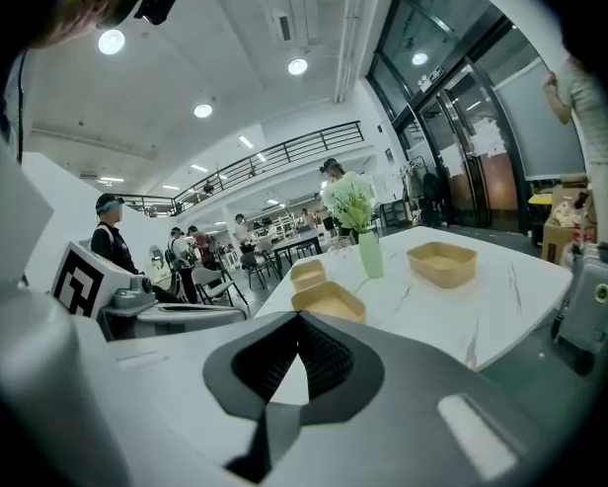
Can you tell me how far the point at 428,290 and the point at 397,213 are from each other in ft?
14.13

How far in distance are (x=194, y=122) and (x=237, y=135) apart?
1.64 meters

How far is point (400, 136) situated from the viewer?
296.7 cm

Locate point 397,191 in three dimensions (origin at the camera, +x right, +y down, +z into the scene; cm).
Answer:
(256.4, -141.6, 359.8)

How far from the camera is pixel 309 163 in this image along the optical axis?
165.23 inches

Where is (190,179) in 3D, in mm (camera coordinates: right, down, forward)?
(-4623, -2603, 4933)

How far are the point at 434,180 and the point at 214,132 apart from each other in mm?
6366

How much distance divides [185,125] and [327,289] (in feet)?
19.48

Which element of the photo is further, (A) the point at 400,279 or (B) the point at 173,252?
(B) the point at 173,252

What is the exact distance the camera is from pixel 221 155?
15.492 ft

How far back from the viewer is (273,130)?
14.245 ft

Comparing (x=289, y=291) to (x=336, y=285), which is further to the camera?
(x=289, y=291)

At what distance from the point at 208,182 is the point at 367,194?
19.986ft

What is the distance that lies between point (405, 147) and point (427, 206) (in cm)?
173.4

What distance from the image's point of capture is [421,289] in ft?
0.86

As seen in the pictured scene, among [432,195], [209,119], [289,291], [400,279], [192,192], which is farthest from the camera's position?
[192,192]

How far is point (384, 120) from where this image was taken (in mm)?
2953

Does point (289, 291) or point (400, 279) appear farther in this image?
point (289, 291)

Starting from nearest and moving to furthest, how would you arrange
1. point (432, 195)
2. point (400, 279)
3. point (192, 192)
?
point (400, 279) < point (432, 195) < point (192, 192)

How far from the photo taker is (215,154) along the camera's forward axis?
471.5 centimetres

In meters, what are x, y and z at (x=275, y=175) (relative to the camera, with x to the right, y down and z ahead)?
(-0.868, -2.111, 4.333)

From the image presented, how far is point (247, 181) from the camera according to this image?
172.93 inches

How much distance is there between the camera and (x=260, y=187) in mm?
4489
